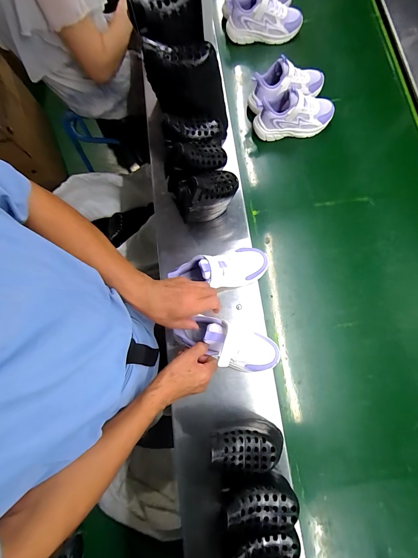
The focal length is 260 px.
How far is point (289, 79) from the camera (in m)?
0.696
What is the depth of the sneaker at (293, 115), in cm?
71.9
